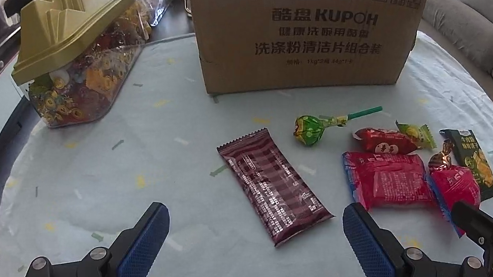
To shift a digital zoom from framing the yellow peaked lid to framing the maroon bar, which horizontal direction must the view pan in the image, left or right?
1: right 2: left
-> 1
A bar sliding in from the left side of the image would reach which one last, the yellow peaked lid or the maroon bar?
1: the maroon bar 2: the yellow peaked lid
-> 1
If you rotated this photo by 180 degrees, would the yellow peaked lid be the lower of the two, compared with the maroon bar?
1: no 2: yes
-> 2
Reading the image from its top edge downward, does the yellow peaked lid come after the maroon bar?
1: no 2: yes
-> 1
